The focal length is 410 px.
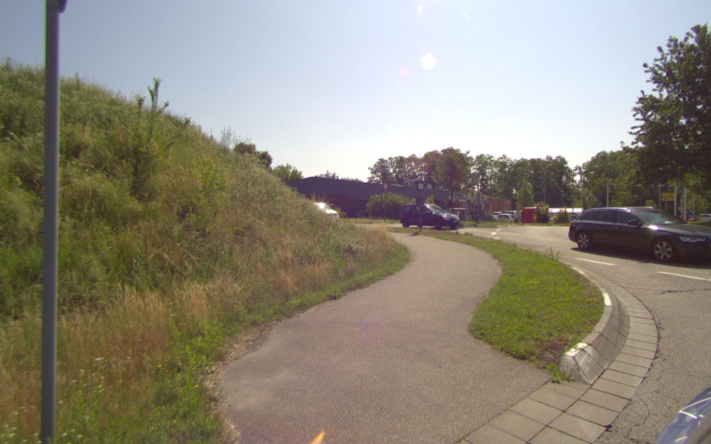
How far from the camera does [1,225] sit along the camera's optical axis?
20.3 feet

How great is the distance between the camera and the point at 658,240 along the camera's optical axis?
37.2ft

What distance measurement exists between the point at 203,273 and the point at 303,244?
3704 mm

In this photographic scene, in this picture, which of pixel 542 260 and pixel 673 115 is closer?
pixel 542 260

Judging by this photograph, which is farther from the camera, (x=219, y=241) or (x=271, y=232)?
(x=271, y=232)

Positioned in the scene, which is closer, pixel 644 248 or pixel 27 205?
pixel 27 205

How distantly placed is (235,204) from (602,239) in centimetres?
1161

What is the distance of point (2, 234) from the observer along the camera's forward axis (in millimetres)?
6137

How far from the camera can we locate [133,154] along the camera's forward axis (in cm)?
953

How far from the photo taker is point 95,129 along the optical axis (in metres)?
9.74

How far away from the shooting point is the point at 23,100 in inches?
363

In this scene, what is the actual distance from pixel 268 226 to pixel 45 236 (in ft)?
16.1

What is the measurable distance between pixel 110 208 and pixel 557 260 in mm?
10102

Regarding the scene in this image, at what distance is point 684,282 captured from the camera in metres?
8.09

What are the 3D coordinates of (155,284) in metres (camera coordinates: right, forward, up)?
(-3.27, 6.78, -0.98)

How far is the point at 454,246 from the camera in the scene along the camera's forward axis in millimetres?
15110

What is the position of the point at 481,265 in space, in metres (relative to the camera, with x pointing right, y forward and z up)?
(3.18, 10.26, -1.05)

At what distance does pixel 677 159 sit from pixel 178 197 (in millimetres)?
22427

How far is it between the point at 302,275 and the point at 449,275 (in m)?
3.18

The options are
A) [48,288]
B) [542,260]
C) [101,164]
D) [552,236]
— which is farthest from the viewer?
[552,236]

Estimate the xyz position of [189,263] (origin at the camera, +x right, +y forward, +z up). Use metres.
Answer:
(-3.03, 7.55, -0.73)

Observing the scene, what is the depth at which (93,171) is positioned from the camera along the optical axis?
8.83m

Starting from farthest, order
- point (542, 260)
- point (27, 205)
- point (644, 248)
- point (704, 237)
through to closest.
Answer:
point (644, 248), point (704, 237), point (542, 260), point (27, 205)
